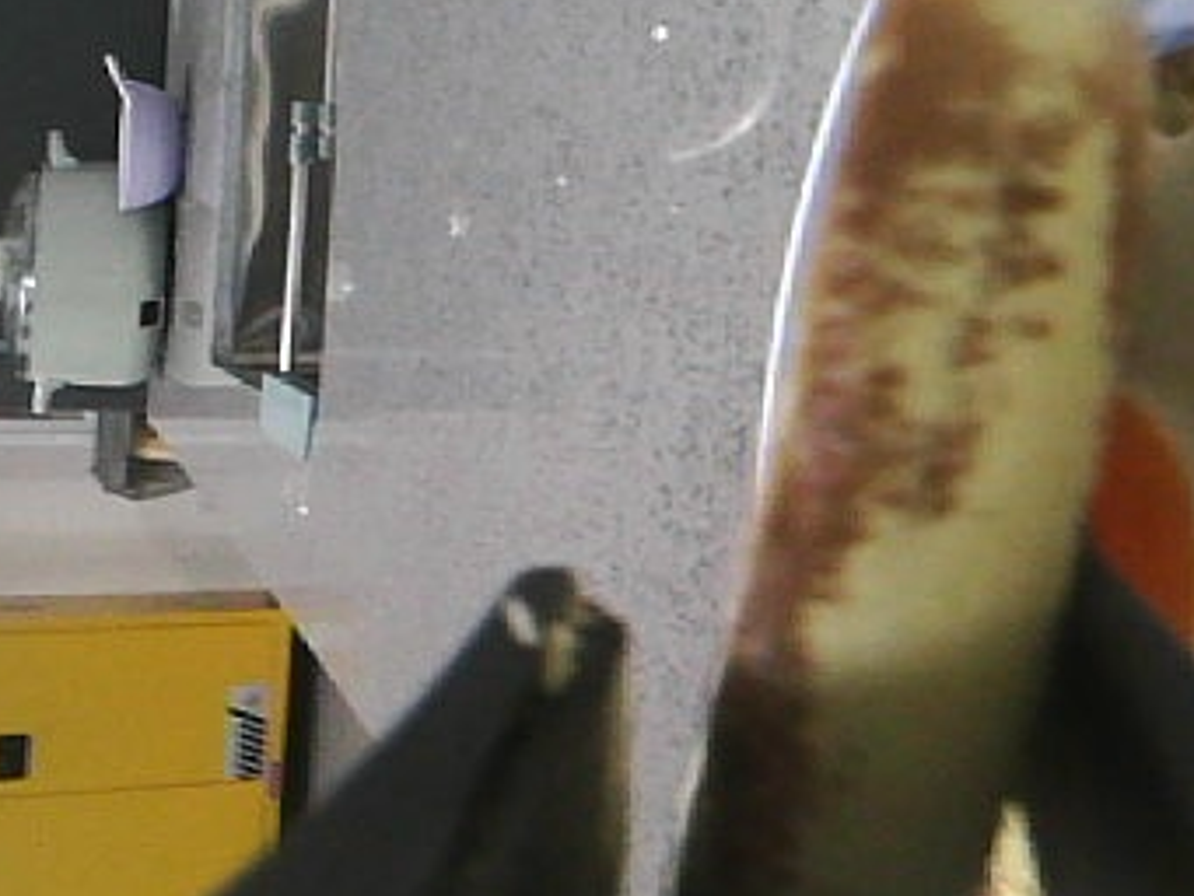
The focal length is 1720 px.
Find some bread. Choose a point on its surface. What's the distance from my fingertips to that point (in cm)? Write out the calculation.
Where the fingertips would meet: at (818, 691), depth ≈ 11.7 cm
Bread: at (950, 355), depth ≈ 10.0 cm
Forward = object depth − fingertip depth = 10.0 − 11.7 = -1.7 cm
Right of the fingertips ≈ 0.7 cm
Down from the fingertips ≈ -2.4 cm
Distance = √(forward² + right² + down²) = √((-1.7)² + 0.7² + (-2.4)²) = 3.0 cm
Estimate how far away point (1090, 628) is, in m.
0.10
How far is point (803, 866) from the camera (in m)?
0.10
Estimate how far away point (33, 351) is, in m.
1.73
